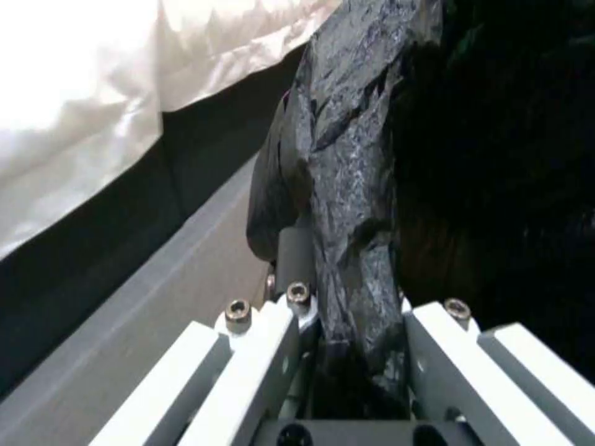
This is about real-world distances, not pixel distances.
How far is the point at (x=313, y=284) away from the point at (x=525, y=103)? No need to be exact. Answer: About 13 centimetres
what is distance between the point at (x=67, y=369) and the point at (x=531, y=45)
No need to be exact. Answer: About 39 centimetres
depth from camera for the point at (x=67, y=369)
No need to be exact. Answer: About 28 centimetres
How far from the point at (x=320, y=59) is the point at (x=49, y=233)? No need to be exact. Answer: About 28 centimetres
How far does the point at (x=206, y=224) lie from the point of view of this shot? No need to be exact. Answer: About 44 centimetres
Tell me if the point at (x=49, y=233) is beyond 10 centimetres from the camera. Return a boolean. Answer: True
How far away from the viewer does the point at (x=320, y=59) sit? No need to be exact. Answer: About 11 centimetres
